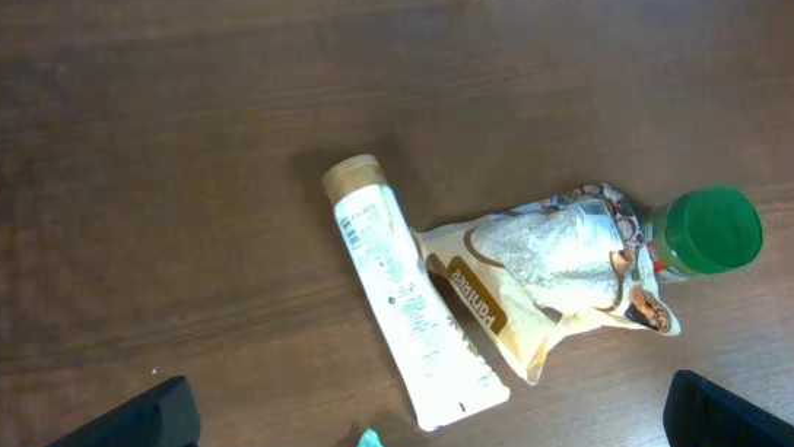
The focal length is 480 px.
On which side of the packet seen at (545, 263), right or left as the camera sees it, should a brace go so it doesn't tip when the gripper pulls it sideways?
[a] right
[b] left
b
Laying a cloth over one half of the frame, left or right, which half leaves the ribbed green plastic lid uncovered?
[a] left
[b] right
a
For 'the gripper does not have the ribbed green plastic lid on its ___ side' to be inaccurate in the camera view, which word goes in the blank, right or left?
[a] left
[b] right
b
